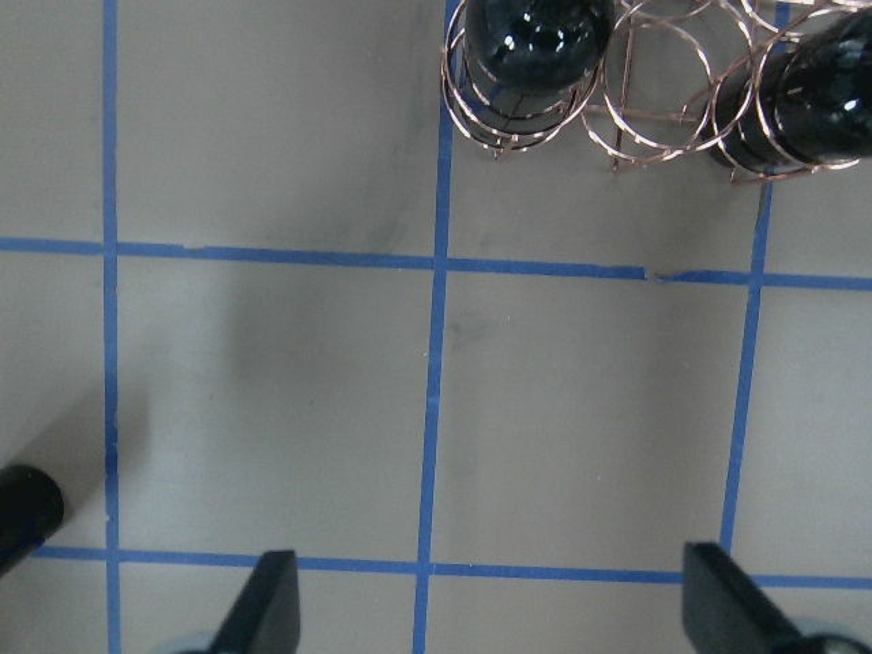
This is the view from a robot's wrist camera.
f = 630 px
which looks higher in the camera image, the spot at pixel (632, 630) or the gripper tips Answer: In the camera image, the gripper tips appear higher than the spot at pixel (632, 630).
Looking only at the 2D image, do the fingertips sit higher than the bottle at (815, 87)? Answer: No.
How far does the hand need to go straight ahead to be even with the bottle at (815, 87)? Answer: Estimated 0.169 m.
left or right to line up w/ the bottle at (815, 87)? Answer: right
